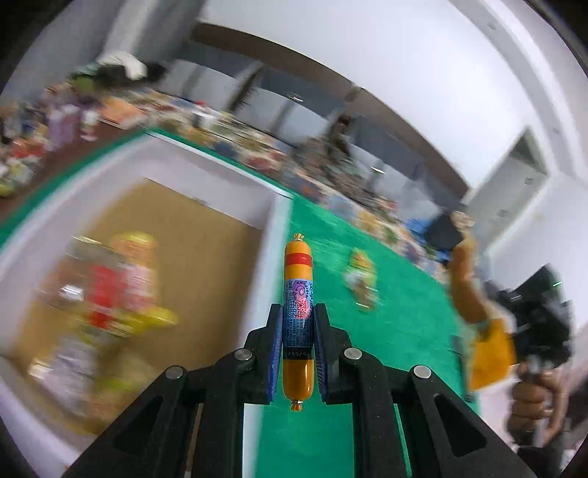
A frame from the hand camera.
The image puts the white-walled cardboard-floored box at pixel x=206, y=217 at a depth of 17.0 inches.
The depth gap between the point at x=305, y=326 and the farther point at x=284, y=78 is 37.8 inches.
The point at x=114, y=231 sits 11.4 inches from the camera.
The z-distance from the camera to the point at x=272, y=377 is 2.8 inches.
